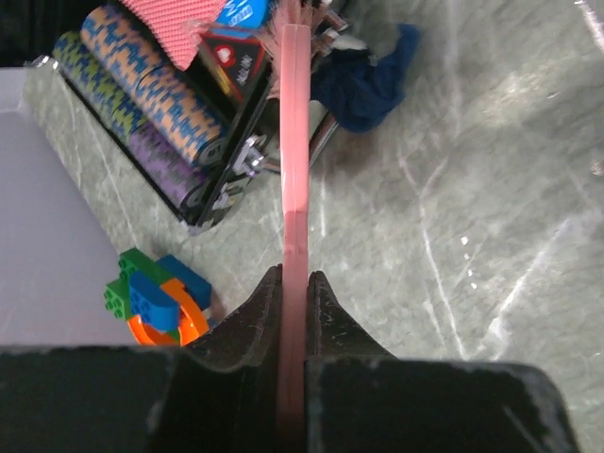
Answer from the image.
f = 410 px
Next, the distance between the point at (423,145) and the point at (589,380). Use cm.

16.1

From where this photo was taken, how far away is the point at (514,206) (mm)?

210

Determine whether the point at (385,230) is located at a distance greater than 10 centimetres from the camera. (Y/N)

Y

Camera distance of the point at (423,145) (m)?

0.229

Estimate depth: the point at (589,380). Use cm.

21.8

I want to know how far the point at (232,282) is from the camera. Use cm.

39.0

